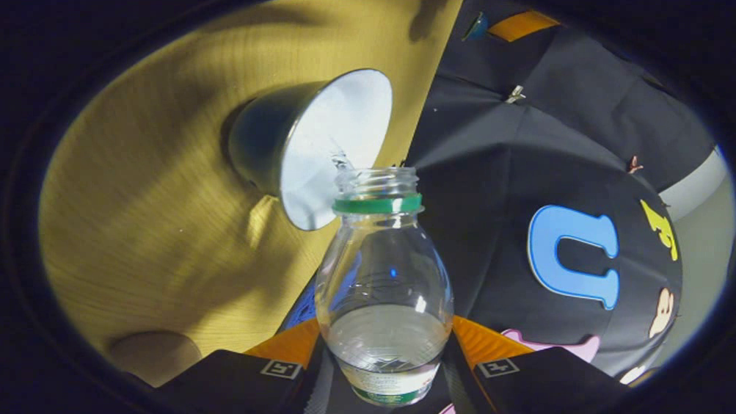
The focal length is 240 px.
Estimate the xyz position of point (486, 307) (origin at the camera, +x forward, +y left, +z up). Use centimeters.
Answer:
(36.0, -22.3, -21.3)

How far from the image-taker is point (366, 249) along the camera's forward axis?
3.35 inches

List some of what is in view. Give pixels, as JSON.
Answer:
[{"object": "clear water bottle", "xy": [386, 274]}, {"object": "tan round coaster", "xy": [153, 355]}, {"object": "teacup", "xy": [315, 142]}]

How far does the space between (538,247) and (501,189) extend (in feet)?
0.646

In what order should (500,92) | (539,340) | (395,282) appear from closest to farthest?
1. (395,282)
2. (539,340)
3. (500,92)

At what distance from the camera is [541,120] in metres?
0.398

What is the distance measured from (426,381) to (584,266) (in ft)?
1.752

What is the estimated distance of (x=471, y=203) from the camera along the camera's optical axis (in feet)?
1.713

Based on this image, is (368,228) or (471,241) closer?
(368,228)

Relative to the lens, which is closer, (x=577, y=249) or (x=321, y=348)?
(x=321, y=348)

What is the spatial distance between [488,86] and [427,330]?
62.4 centimetres

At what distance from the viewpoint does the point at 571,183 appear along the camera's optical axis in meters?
0.426

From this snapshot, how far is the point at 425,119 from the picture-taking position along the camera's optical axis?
1.764ft

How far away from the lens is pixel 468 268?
1.381ft

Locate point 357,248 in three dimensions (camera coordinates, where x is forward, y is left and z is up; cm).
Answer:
(8.6, 0.4, -1.8)

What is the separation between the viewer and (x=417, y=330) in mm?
80

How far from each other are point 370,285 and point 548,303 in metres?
0.475

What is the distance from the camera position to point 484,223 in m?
0.478
